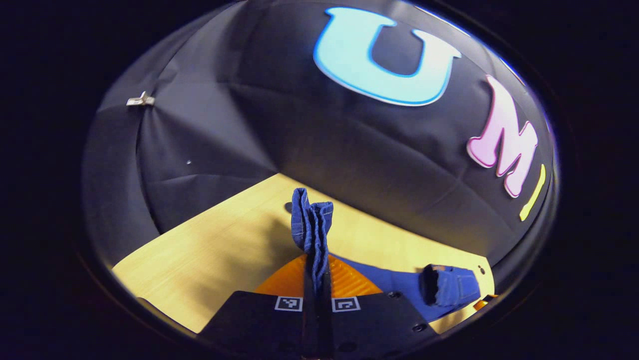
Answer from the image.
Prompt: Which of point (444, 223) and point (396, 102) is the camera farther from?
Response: point (444, 223)

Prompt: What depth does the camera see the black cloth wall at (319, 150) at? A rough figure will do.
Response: 380 millimetres

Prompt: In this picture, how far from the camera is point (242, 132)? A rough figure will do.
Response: 423 millimetres

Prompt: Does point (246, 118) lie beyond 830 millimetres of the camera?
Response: no

